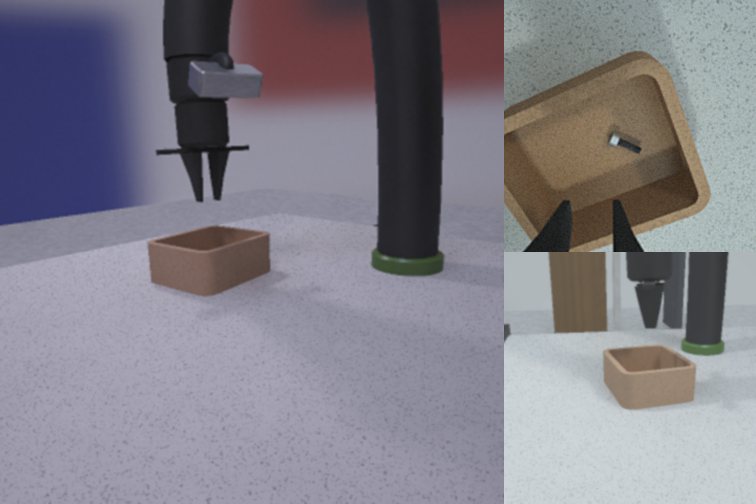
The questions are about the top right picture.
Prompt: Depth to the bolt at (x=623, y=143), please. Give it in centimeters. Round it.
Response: 22 cm

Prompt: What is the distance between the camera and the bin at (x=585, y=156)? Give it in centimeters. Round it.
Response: 23 cm

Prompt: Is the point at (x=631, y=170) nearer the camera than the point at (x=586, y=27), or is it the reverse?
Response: The point at (x=586, y=27)

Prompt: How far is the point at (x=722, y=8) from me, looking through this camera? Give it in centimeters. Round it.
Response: 20 cm

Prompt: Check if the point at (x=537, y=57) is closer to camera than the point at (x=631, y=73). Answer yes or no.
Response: No

